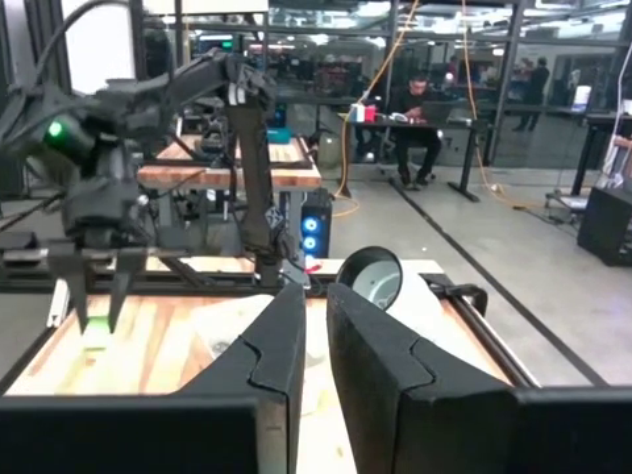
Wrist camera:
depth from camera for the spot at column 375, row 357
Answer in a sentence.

The range from the camera to the spot at column 375, row 357 is 7.3 cm.

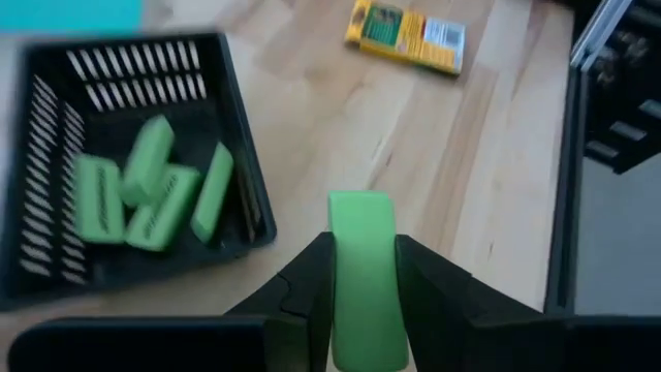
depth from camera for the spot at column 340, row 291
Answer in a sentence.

The range from the camera to the spot at column 340, row 291 is 9.3 cm.

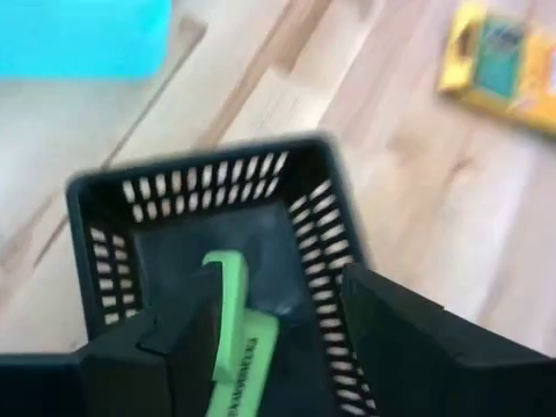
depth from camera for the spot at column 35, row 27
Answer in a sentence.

The range from the camera to the spot at column 35, row 27 is 15.8 cm.

